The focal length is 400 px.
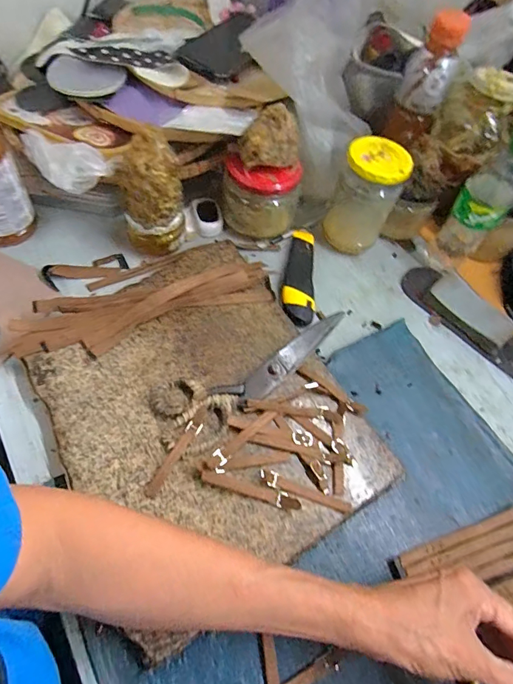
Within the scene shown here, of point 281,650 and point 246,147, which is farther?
point 246,147

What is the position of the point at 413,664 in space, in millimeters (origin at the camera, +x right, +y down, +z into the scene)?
(98, 202, 254)

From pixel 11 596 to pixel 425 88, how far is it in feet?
2.068

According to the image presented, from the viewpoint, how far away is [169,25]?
0.531 metres

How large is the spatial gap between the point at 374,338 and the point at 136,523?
1.035ft

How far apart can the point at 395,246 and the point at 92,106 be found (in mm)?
414

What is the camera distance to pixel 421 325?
483 mm

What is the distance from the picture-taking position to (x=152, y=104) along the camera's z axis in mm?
510

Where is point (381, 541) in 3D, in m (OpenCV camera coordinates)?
(0.112, 0.178, 0.360)

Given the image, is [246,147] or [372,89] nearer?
[246,147]

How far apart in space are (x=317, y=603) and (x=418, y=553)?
13.7cm

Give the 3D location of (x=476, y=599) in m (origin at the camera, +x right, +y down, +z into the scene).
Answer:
(0.147, 0.172, 0.270)

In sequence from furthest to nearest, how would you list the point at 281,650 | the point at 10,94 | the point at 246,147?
the point at 10,94, the point at 246,147, the point at 281,650

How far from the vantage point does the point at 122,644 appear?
30.4 cm

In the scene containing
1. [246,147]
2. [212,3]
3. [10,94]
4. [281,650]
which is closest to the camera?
[281,650]

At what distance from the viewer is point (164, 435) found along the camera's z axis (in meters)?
0.358

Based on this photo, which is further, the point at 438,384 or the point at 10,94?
the point at 10,94

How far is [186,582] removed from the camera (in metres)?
0.263

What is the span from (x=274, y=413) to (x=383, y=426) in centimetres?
12.4

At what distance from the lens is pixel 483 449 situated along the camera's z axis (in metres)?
0.412

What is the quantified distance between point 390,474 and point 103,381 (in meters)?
0.279

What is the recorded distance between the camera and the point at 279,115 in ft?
1.355

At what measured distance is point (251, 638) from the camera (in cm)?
31.6
